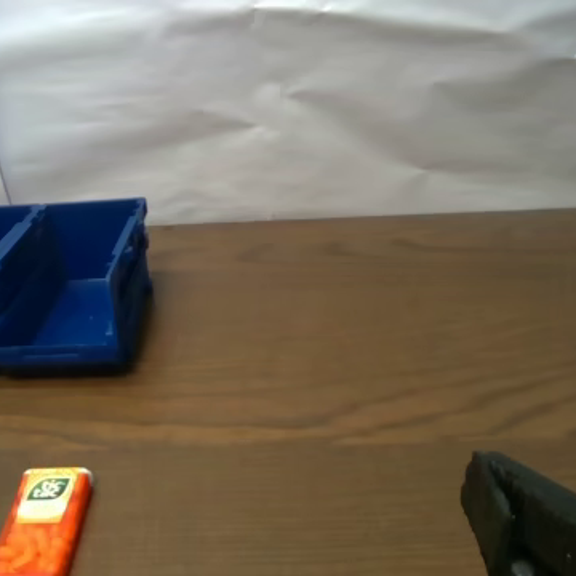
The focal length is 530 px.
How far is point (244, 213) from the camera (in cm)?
59.9
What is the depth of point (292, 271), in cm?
50.3
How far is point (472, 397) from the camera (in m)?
0.344
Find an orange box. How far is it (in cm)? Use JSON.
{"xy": [39, 538], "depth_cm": 25.5}
